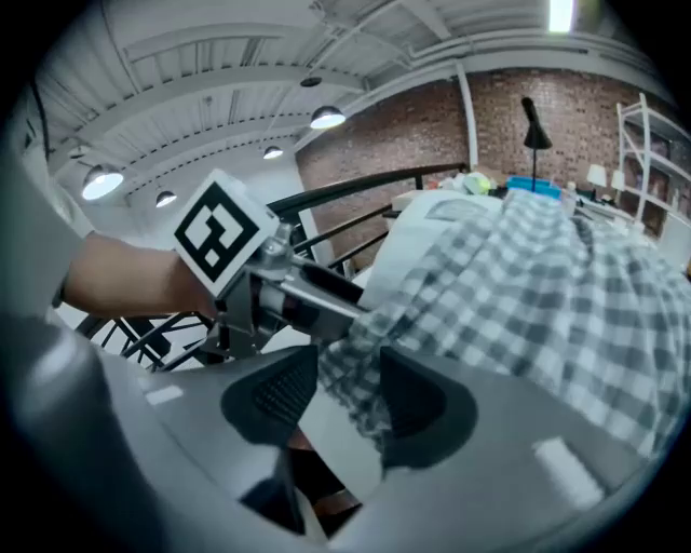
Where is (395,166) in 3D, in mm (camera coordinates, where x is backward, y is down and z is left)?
(-2875, -2032, -957)

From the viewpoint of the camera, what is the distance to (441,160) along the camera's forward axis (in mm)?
2176

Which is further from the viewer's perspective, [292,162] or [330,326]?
[292,162]

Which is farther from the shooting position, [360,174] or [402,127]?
[360,174]

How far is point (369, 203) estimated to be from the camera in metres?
3.93

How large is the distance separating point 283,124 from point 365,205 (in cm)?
310.1

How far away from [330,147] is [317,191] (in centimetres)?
438.6

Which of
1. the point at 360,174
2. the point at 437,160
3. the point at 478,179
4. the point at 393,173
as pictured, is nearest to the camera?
the point at 478,179

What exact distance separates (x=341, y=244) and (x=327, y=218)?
110.1cm

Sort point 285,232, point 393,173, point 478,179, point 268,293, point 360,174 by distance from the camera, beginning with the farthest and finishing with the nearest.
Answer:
point 360,174 → point 393,173 → point 478,179 → point 285,232 → point 268,293

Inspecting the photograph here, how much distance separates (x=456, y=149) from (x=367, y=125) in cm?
193.8

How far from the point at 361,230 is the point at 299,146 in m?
3.72

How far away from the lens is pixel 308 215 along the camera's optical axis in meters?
6.55

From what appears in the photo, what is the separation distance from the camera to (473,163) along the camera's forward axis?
1731 mm

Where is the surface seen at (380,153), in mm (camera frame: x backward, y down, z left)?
(-2961, -2400, -686)

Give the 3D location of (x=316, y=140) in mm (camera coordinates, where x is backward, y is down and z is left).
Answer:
(-4135, -3860, 935)

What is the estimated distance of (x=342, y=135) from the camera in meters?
3.38

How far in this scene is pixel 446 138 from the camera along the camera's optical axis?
1.91m

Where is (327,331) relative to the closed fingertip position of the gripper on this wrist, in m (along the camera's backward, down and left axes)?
(-0.017, -0.003, 0.009)

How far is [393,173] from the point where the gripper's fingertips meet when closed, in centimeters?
116.7

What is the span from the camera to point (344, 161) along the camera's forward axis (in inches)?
149.56

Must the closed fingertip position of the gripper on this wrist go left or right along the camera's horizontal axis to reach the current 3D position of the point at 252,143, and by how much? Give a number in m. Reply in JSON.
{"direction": "left", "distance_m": 3.201}

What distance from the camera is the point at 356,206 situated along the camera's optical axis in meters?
4.37

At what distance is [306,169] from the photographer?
5.31 metres

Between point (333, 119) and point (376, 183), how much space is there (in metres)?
2.00

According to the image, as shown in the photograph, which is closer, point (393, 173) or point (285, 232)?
point (285, 232)
